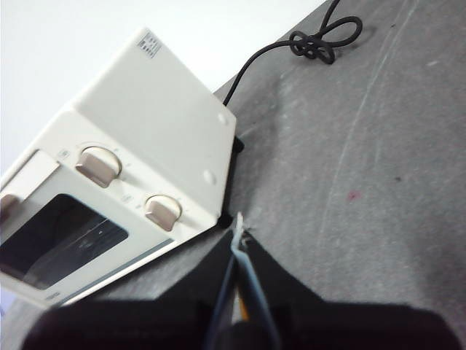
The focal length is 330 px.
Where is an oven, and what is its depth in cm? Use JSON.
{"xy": [160, 102], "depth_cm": 35.3}
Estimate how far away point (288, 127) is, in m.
0.426
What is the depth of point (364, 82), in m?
0.369
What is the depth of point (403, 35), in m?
0.376
